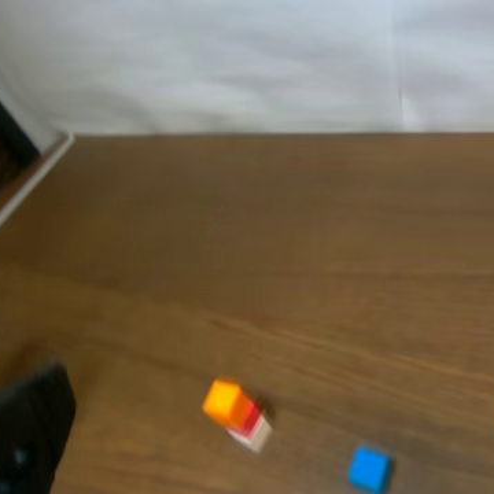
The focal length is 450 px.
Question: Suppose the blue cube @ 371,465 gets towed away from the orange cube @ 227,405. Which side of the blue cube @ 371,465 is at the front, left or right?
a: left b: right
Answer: b: right

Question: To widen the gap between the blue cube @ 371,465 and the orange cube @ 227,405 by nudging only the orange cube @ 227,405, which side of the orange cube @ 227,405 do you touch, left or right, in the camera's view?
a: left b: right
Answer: b: right

